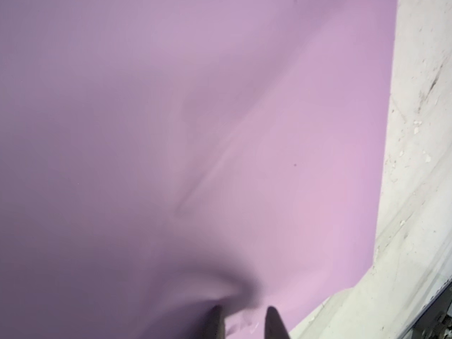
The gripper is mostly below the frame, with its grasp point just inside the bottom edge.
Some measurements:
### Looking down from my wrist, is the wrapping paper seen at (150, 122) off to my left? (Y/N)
Y.

